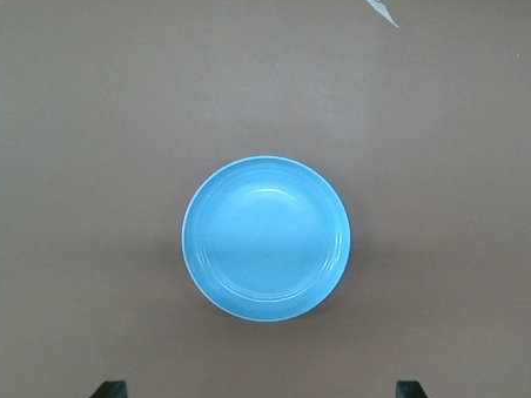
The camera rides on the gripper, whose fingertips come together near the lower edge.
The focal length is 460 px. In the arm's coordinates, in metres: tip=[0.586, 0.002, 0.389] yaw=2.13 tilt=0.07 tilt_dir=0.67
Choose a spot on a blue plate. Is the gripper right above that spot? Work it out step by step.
Blue plate: at (266, 236)
Spot straight below the gripper: (280, 221)
Offset right in the picture ≈ -0.018 m
Offset up in the picture ≈ -0.017 m
Picture right, in the arm's axes = (cos(yaw), sin(yaw)) = (cos(2.13), sin(2.13)) = (-0.531, 0.848)
Picture up, in the arm's axes = (-sin(yaw), cos(yaw)) = (-0.848, -0.531)
Move = offset right × picture right + offset up × picture up = -0.018 × (-0.531, 0.848) + (-0.017) × (-0.848, -0.531) = (0.024, -0.006) m
New position = tip + move = (0.586, 0.002) + (0.024, -0.006) = (0.610, -0.004) m
Distance to move = √(0.024² + (-0.006)²) = 0.025 m
Lined up (within 0.02 m)? 0.025 ≥ 0.02, so no
